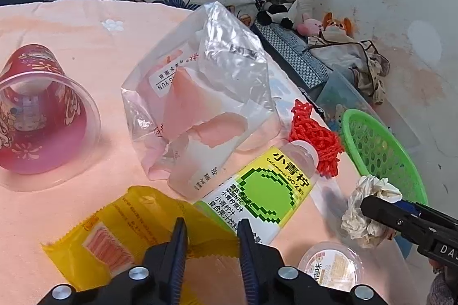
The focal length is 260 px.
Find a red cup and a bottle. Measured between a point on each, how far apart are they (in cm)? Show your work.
Red cup: at (37, 122), depth ≈ 17.3 cm
Bottle: at (269, 189), depth ≈ 17.8 cm
Offset in the image plane ≈ 19.2 cm
Depth offset = 17.8 − 17.3 = 0.5 cm
Straight-line distance = √(offset in the image plane² + depth offset²) = √(19.2² + 0.5²) = 19.2 cm
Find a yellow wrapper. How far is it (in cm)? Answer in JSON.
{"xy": [112, 239], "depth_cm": 13.1}
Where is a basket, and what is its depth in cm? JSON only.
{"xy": [377, 154], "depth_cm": 49.3}
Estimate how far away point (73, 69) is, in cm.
24.2
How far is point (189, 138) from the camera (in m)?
0.149
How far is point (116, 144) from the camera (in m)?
0.206
